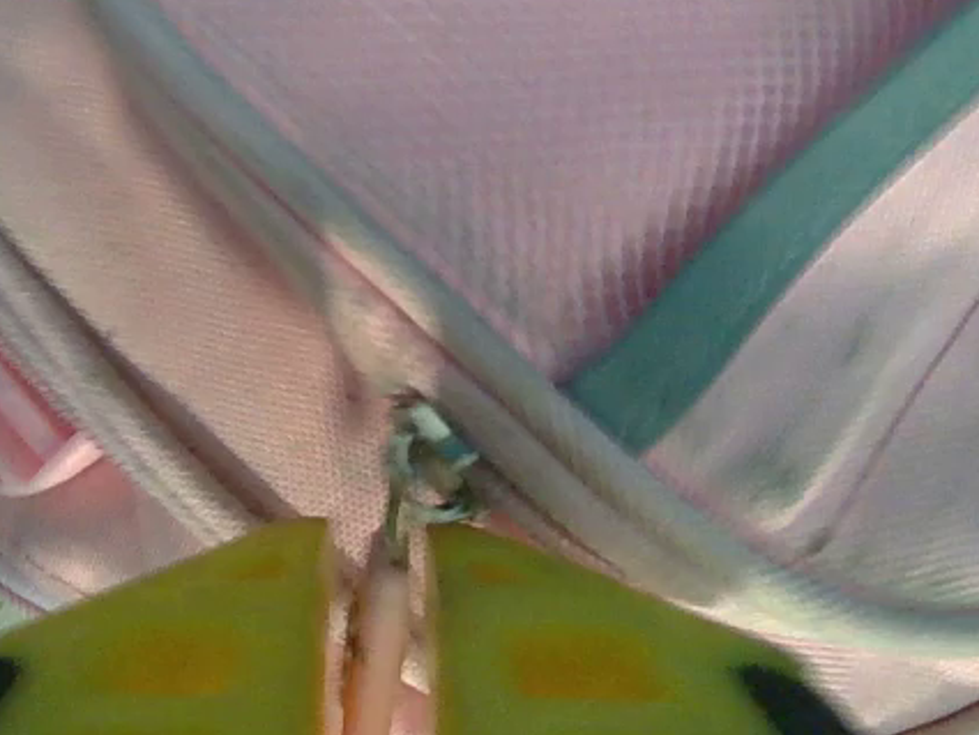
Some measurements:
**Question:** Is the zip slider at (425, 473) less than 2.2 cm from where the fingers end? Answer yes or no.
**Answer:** yes

